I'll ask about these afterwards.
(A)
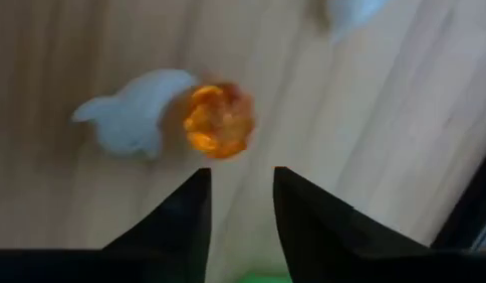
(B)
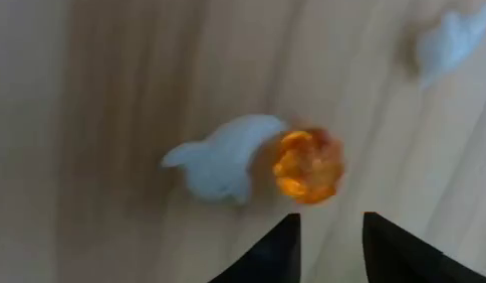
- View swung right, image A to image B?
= no
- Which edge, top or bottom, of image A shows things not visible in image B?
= bottom
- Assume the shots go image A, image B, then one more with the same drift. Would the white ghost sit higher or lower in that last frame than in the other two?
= lower
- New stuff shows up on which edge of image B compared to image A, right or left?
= left
